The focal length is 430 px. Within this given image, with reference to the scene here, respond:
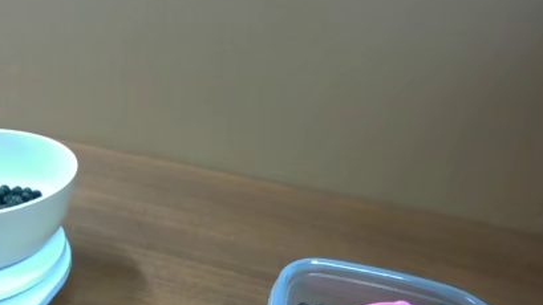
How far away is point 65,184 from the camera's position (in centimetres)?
30.9

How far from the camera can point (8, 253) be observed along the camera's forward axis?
0.943 ft

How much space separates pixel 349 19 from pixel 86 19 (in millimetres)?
356

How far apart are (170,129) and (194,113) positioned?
46 millimetres

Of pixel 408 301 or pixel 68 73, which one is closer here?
pixel 408 301

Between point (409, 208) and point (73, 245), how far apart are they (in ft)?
1.491

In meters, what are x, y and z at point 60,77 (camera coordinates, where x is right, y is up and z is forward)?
(-0.318, 0.114, 0.617)

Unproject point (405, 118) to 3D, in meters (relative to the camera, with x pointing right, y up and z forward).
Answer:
(0.173, 0.043, 0.600)

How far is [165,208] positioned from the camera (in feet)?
1.664

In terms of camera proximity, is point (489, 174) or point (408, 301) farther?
point (489, 174)

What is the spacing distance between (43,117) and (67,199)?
0.385m

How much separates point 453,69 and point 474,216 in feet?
0.693

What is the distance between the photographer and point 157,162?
627mm

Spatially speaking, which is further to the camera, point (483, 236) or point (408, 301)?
point (483, 236)

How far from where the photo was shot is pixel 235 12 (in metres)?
0.570

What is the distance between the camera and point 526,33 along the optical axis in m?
0.554

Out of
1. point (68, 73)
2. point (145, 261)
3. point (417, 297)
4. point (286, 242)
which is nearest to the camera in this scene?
point (417, 297)

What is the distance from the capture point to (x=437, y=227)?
59.6cm

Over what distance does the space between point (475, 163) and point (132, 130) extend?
0.482m

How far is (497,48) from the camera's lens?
1.842 ft

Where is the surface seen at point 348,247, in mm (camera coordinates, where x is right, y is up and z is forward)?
(87, -110, 508)

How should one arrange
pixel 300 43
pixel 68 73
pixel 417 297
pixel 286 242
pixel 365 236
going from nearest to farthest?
1. pixel 417 297
2. pixel 286 242
3. pixel 365 236
4. pixel 300 43
5. pixel 68 73

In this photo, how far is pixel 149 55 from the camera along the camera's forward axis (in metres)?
0.596
